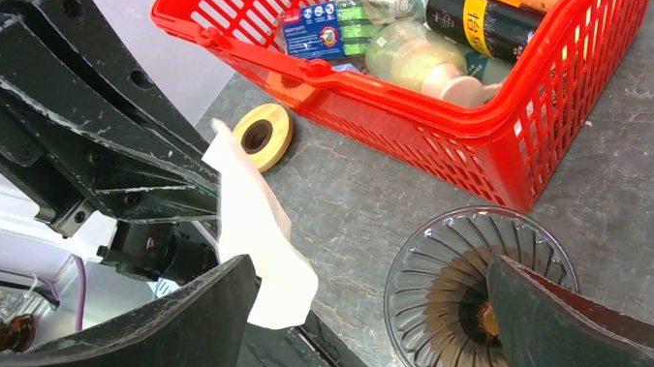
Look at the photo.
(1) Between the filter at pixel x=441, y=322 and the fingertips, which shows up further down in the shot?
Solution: In the shot, the filter at pixel x=441, y=322 appears further down.
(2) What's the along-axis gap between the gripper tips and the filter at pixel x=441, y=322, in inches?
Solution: 1.4 inches along the approach axis.
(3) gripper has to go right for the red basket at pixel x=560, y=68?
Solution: yes
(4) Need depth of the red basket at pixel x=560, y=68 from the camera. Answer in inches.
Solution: Estimated at 10.3 inches.
